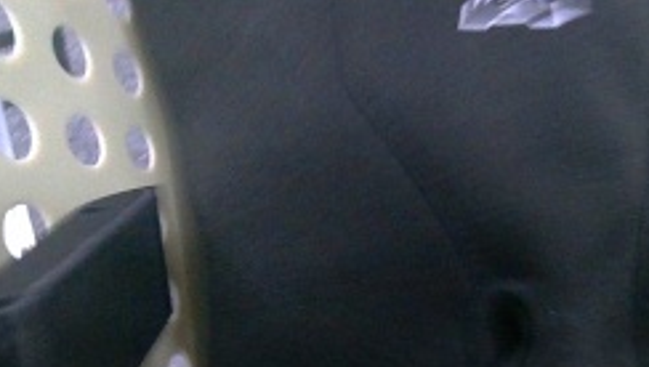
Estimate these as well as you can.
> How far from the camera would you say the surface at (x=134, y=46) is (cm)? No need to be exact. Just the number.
11
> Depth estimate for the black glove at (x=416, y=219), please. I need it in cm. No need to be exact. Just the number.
9
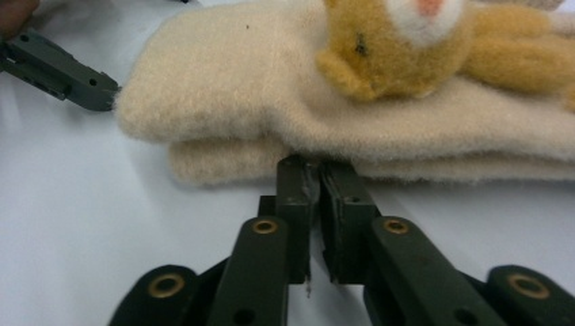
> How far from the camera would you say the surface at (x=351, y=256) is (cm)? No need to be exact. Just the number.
7
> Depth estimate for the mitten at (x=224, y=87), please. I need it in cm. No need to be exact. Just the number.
8
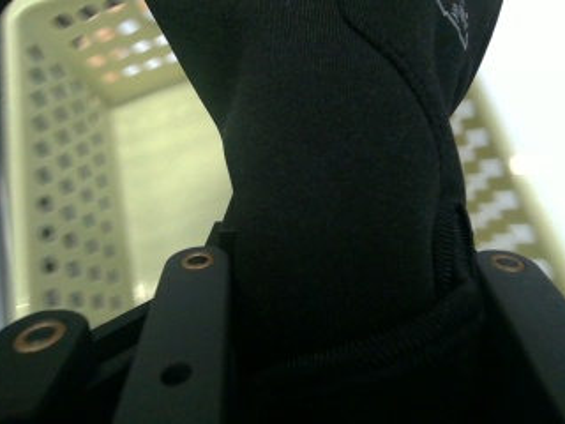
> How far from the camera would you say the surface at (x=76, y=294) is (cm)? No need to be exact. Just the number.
19
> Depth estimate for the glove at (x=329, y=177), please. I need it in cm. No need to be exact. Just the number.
7
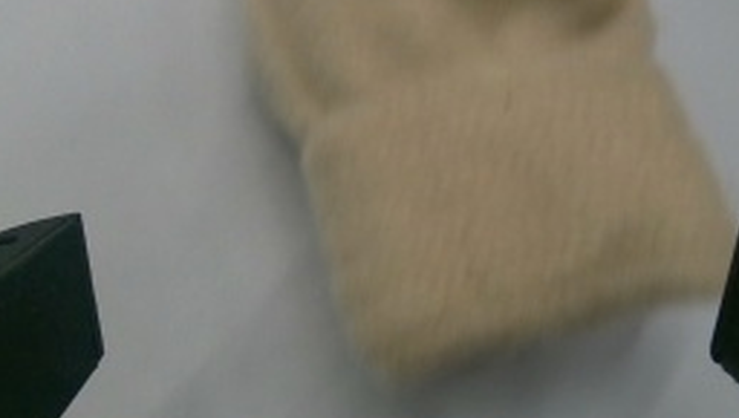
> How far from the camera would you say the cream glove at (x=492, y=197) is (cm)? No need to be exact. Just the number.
11
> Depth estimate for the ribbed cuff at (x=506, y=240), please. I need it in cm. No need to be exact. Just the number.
11
